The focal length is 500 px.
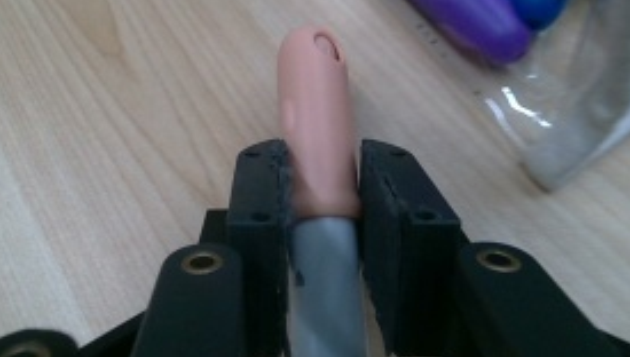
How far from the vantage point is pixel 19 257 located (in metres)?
0.11

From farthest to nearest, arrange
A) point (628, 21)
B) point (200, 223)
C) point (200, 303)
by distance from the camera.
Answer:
1. point (200, 223)
2. point (628, 21)
3. point (200, 303)

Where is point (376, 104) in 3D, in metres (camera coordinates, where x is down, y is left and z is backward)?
(-0.020, -0.016, -0.132)

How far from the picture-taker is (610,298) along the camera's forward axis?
4.52 inches

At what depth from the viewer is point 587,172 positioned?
0.13 metres

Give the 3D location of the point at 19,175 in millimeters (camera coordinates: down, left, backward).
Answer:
(-1, 75, -122)

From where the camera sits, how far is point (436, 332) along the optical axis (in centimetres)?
7.6

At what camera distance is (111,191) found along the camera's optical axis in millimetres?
121

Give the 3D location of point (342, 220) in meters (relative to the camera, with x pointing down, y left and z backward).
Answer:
(0.007, -0.005, -0.090)

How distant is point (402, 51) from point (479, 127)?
0.03 meters

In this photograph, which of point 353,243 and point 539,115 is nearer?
point 353,243

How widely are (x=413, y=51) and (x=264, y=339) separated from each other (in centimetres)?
9.4

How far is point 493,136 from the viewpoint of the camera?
13.0 centimetres

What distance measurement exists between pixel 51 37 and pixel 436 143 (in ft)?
0.37

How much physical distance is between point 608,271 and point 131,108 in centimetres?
12.2

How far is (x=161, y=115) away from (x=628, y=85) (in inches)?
4.12

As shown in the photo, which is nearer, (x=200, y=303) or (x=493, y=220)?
(x=200, y=303)

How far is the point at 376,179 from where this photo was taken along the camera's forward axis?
0.08 meters

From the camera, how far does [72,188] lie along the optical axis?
121mm

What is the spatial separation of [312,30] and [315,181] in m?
0.04

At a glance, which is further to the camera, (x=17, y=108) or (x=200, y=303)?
(x=17, y=108)

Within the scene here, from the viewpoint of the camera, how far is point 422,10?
0.463ft

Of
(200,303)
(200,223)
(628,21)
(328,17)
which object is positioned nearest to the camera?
(200,303)
